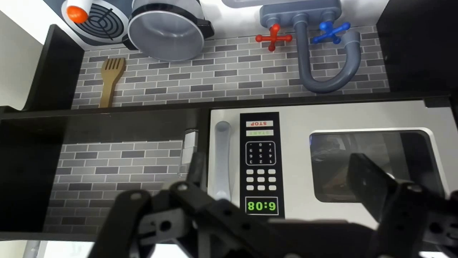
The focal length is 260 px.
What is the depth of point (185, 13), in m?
0.390
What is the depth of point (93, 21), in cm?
48.0
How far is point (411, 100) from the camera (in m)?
0.297
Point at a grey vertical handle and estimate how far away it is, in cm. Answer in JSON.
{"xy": [223, 125], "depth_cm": 29.8}
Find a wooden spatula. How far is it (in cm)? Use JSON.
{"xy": [113, 67], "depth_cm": 52.3}
